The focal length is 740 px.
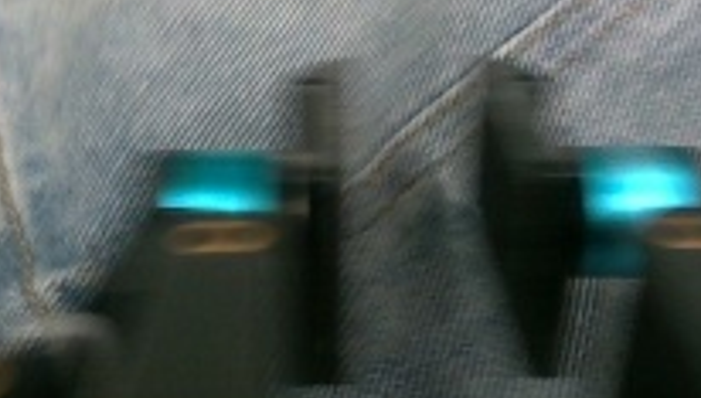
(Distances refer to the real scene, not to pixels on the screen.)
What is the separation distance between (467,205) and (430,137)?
0.54 inches

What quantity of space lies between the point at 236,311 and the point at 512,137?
0.146 ft

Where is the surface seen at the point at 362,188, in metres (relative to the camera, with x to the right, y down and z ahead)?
(0.002, -0.002, 0.116)

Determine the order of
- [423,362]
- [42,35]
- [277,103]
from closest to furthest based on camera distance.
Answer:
[423,362] < [277,103] < [42,35]

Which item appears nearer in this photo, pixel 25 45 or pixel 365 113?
pixel 365 113

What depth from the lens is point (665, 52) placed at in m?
0.118

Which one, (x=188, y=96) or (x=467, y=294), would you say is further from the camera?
(x=188, y=96)

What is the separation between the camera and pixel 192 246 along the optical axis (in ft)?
0.240

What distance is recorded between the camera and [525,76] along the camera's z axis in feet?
0.334

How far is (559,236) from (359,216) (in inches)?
1.40

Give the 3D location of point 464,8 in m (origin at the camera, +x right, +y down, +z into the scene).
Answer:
(0.020, -0.034, 0.131)

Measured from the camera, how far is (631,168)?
0.286ft

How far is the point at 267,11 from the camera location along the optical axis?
5.45 inches

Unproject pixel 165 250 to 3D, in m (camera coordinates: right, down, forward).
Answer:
(-0.018, 0.005, 0.072)

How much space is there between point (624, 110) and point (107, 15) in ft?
0.327

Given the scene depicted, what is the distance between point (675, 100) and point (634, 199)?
39 millimetres

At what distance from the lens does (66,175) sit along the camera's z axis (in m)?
0.128

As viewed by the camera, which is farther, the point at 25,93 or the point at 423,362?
the point at 25,93

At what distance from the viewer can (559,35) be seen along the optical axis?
0.124 metres

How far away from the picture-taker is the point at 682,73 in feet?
0.381

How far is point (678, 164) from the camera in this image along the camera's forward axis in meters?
0.088

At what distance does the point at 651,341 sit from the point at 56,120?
0.356 ft

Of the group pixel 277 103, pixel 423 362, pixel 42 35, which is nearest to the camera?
pixel 423 362
